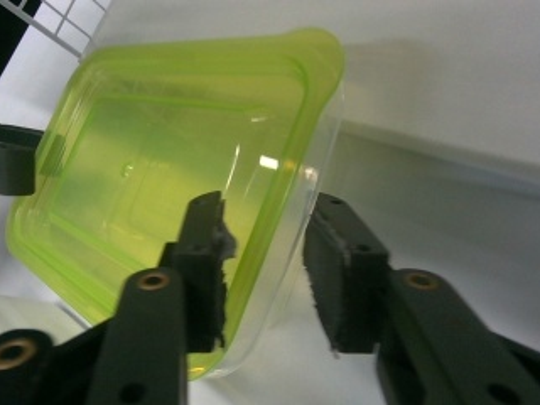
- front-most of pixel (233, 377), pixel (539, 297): pixel (539, 297)
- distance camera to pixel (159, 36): 22.2 cm
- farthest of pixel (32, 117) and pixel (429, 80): pixel (32, 117)
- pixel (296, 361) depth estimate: 13.4 cm
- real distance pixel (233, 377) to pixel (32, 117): 28.9 cm
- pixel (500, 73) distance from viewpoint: 11.8 cm
